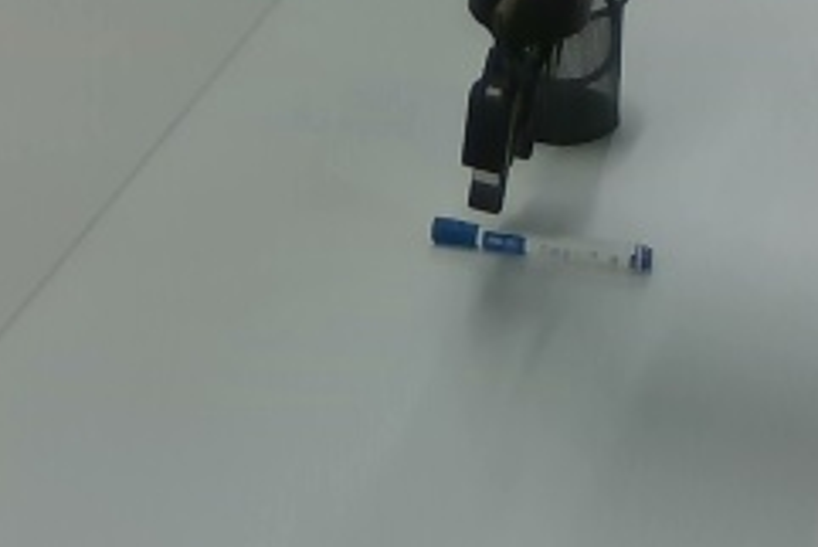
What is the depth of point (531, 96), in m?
1.245
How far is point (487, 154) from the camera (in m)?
1.240
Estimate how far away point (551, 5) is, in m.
1.198
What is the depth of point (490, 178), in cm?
126.8
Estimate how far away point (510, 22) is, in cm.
120.9
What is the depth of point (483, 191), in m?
1.275
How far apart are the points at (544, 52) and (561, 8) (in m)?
0.064
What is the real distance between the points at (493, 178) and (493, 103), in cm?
6.8
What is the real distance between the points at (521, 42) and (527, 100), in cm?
4.4
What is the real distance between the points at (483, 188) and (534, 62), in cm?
8.4
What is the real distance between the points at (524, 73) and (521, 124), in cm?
3.6
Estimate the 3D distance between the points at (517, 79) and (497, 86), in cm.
2.2
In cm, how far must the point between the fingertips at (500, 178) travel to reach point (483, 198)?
4.6
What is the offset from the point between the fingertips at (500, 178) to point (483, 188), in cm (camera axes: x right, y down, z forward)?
-1.5, 1.1, -4.7
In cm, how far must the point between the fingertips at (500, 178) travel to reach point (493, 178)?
5.5
